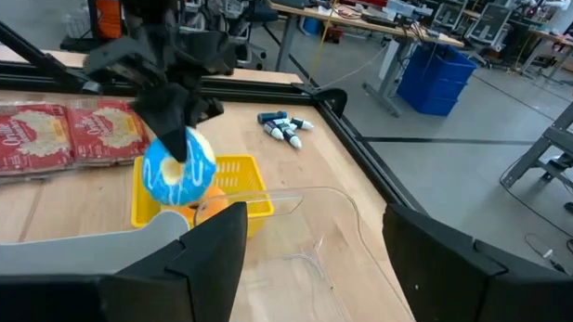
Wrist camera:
1. please estimate depth for the surface at [529, 166]
(Unit: cm) No need to be exact. Return JSON.
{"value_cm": 221}
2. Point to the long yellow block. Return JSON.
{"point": null}
3. Along the viewing direction, how far away is the blue-iced doughnut (cm)? No need to be exact. Return JSON.
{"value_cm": 32}
